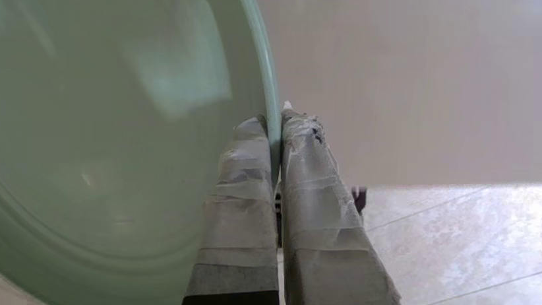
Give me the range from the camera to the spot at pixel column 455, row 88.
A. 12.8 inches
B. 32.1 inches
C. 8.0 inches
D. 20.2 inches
C.
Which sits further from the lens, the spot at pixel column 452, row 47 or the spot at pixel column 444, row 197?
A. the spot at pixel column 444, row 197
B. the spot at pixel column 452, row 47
A.
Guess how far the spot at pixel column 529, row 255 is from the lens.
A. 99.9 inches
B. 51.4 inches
B.
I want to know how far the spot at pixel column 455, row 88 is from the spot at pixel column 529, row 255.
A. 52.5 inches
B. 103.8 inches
A.
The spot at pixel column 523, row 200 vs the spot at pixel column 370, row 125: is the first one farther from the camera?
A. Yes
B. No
A.
